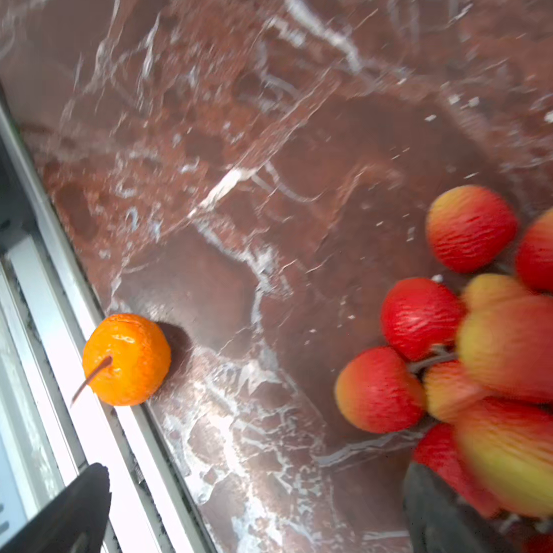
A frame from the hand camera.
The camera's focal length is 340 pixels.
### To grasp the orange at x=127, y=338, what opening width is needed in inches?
2 inches

